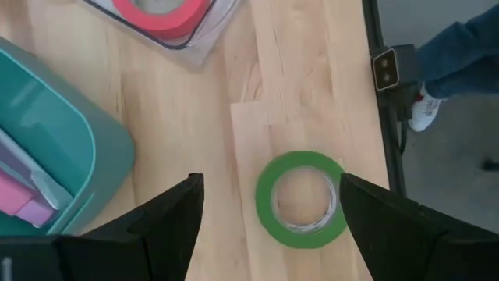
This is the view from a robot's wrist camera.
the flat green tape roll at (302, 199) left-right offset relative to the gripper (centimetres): 5.5 right
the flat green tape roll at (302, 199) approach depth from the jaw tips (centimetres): 18.8
